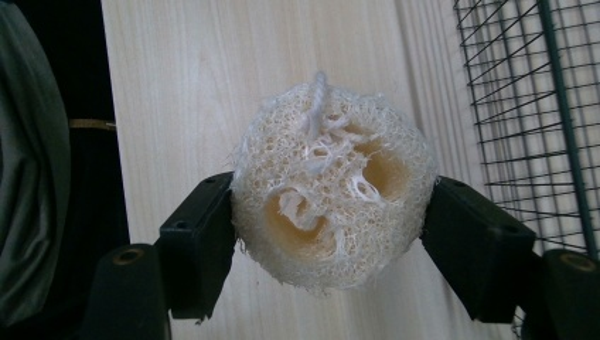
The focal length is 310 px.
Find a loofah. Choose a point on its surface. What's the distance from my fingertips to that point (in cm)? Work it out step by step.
Where the fingertips would meet: pixel (323, 193), depth ≈ 11.2 cm
Loofah: pixel (331, 184), depth ≈ 7.6 cm
Forward = object depth - fingertip depth = 7.6 - 11.2 = -3.6 cm
Right of the fingertips ≈ -0.1 cm
Down from the fingertips ≈ -0.5 cm
Distance = √(forward² + right² + down²) = √((-3.6)² + (-0.1)² + (-0.5)²) = 3.6 cm
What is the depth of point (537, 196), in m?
0.195
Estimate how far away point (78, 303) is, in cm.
30.4
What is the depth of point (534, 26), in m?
0.203
